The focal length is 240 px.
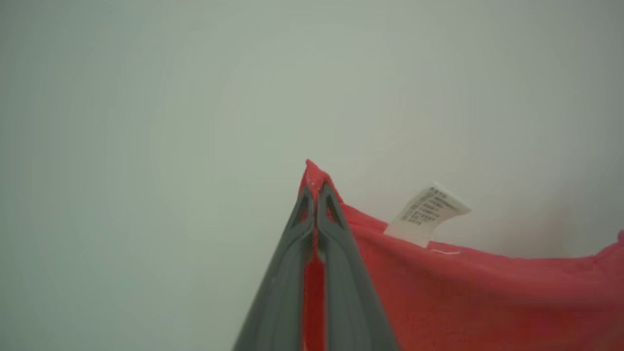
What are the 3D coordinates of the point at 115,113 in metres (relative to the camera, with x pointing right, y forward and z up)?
(-0.244, 0.283, 0.090)

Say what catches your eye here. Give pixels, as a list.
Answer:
- white care label (429, 212)

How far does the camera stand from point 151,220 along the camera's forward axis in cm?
26.8

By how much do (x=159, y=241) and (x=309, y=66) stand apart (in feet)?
0.98

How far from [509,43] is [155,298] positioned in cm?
62.6

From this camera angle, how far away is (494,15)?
14.23 inches

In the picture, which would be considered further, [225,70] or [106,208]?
[225,70]

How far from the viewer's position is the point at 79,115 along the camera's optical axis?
0.888 feet

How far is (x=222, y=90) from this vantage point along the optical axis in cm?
31.7

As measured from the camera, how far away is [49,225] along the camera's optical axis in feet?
0.70

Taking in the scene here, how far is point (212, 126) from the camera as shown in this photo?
0.32 m

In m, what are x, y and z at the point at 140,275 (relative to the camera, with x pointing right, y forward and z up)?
(-0.183, 0.246, -0.095)

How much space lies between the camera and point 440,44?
1.173 feet

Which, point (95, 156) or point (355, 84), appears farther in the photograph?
point (355, 84)

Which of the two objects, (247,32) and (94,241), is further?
(247,32)

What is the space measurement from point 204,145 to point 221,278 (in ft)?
0.60

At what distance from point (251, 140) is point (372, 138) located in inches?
7.23

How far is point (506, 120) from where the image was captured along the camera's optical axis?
39.0cm
